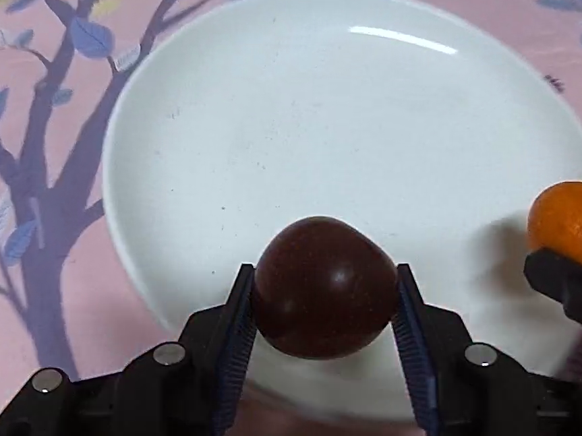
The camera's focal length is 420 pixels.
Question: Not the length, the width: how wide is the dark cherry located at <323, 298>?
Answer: I'd estimate 1.4 inches.

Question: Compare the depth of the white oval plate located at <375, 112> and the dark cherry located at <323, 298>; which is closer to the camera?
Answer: The dark cherry sits closer.

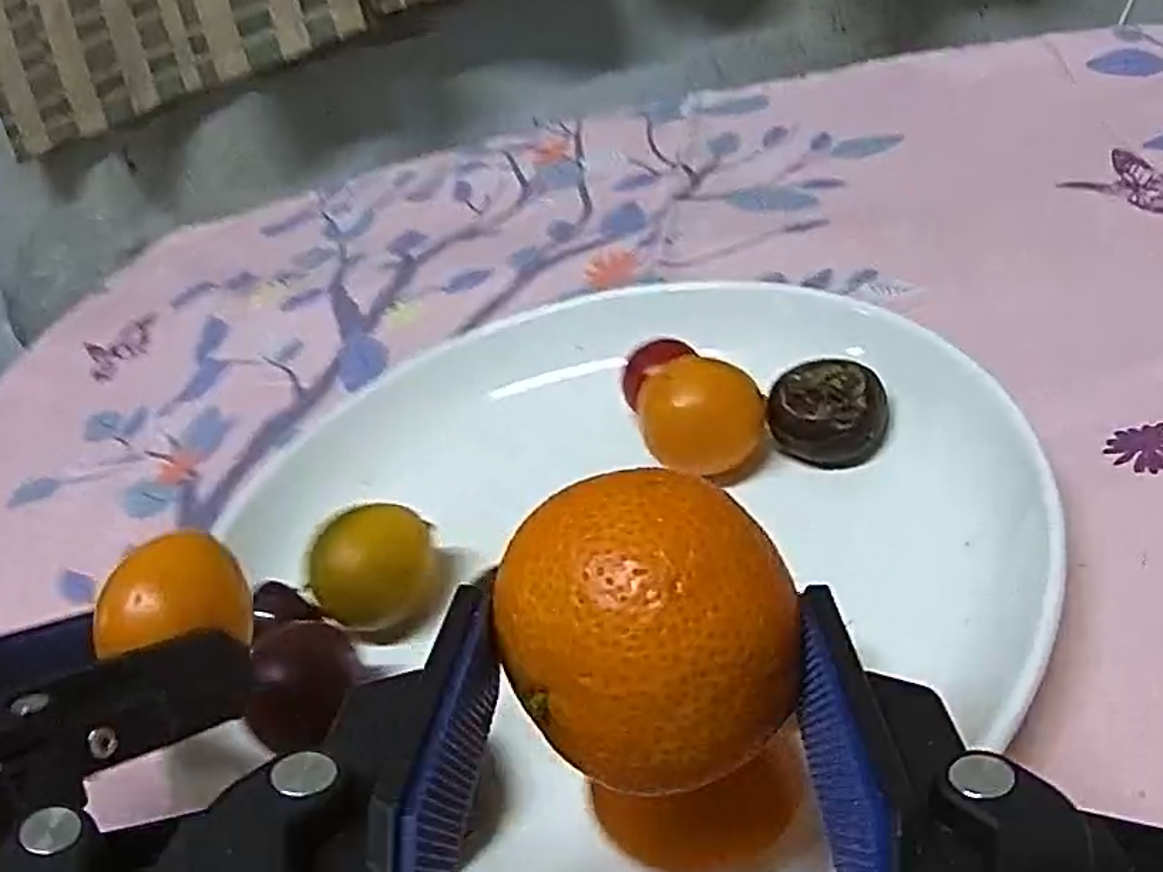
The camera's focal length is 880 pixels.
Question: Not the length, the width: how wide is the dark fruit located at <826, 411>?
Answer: I'd estimate 1.5 inches.

